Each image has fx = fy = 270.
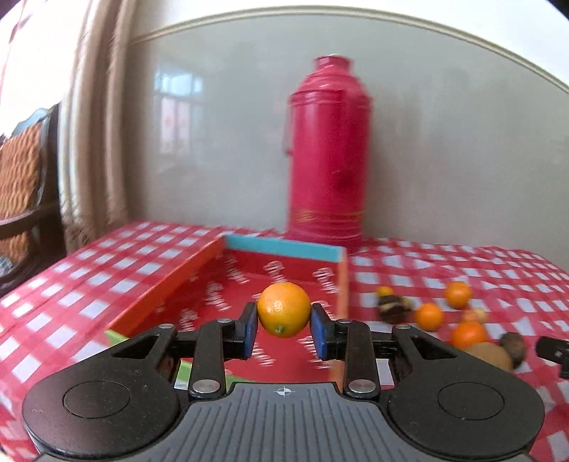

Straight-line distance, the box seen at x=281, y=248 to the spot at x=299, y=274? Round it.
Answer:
4 centimeters
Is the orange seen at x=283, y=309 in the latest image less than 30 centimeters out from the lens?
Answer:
yes
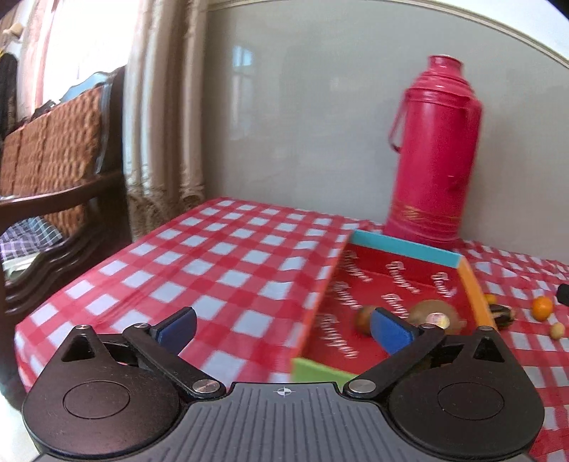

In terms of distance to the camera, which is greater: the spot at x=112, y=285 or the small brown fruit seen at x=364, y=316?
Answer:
the spot at x=112, y=285
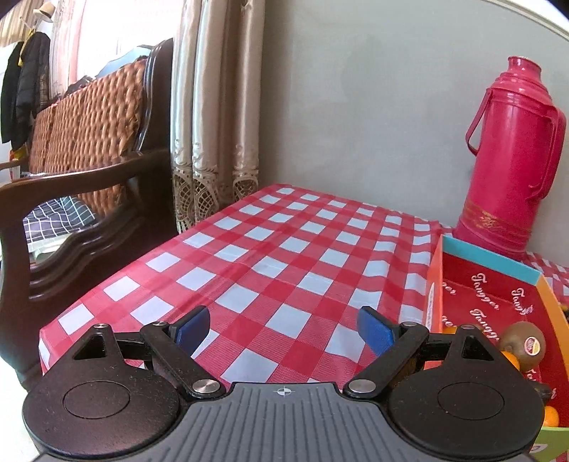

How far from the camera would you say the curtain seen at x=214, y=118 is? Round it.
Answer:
50 centimeters
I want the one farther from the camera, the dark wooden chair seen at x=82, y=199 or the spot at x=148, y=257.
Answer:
the dark wooden chair seen at x=82, y=199
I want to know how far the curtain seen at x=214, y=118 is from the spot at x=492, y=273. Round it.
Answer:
57 centimeters
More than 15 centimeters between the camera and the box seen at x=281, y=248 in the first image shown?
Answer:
yes
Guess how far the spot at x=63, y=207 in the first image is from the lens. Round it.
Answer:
52 centimeters
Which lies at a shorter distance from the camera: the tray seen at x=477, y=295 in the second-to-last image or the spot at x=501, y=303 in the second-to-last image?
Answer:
the tray seen at x=477, y=295 in the second-to-last image
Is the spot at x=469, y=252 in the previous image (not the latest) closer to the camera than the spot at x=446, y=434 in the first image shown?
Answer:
no
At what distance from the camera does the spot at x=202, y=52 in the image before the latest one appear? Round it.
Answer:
49 centimeters
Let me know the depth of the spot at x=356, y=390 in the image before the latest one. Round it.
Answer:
6 centimeters
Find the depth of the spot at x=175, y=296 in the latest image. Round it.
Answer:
24 centimeters
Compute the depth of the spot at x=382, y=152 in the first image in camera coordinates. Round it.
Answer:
53 centimeters
